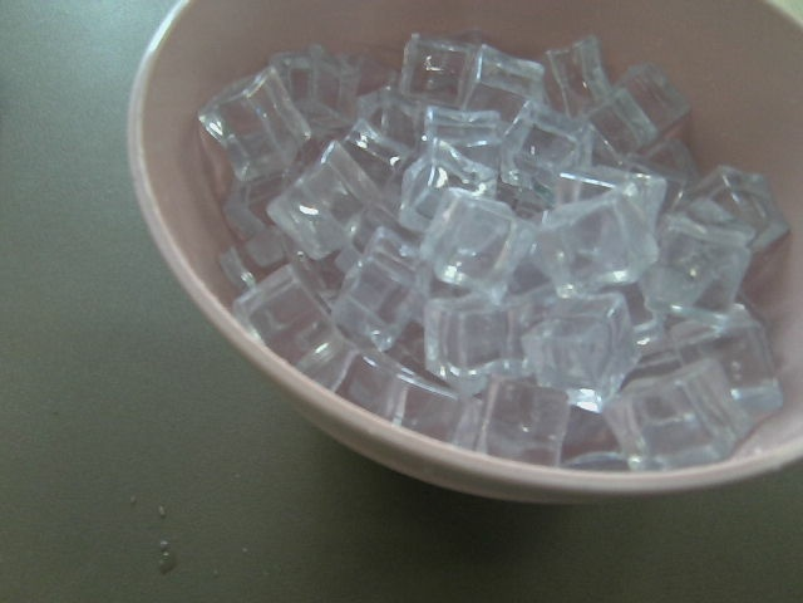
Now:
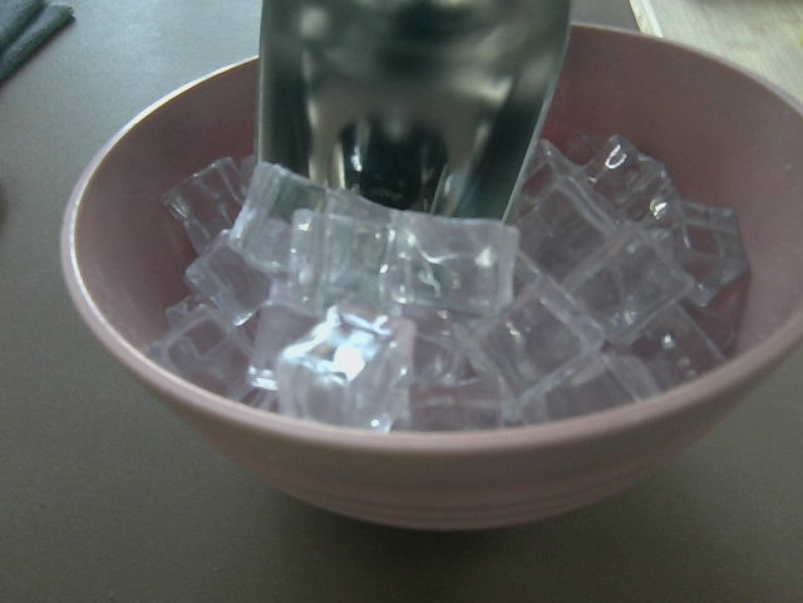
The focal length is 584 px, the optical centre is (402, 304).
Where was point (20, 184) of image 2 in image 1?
[9, 86]
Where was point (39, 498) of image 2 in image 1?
[51, 405]
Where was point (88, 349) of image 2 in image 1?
[93, 259]
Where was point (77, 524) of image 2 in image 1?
[92, 431]
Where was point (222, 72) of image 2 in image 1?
out of view
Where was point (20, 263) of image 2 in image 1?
[15, 168]
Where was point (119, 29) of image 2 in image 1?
out of view
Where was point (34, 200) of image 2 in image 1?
[25, 103]
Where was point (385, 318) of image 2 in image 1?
moved
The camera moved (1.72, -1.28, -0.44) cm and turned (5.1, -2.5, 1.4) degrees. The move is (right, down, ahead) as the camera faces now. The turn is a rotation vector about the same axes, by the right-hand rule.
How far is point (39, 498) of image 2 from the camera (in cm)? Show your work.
Same point in image 1: (51, 405)
Lens distortion: small
Corrected for the turn = (51, 405) rotated by (-5.1, 2.5, -1.4) degrees = (81, 465)
Parallax in x = 81 − 39 = 42 px
Pixels from centre = 81 − 402 = -321 px
Depth = (focal length × move right − pixels from centre × move ahead) ÷ parallax = (584 × 1.72 − (-321) × (-0.44)) ÷ 42 = (1004.48 − 141.24) ÷ 42 = 863.24 ÷ 42 = 20.6 cm
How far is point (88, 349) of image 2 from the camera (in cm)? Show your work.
Same point in image 1: (93, 259)
Lens distortion: small
Corrected for the turn = (93, 259) rotated by (-5.1, 2.5, -1.4) degrees = (125, 319)
Parallax in x = 125 − 88 = 37 px
Pixels from centre = 125 − 402 = -277 px
Depth = (focal length × move right − pixels from centre × move ahead) ÷ parallax = (584 × 1.72 − (-277) × (-0.44)) ÷ 37 = (1004.48 − 121.88) ÷ 37 = 882.6 ÷ 37 = 23.9 cm
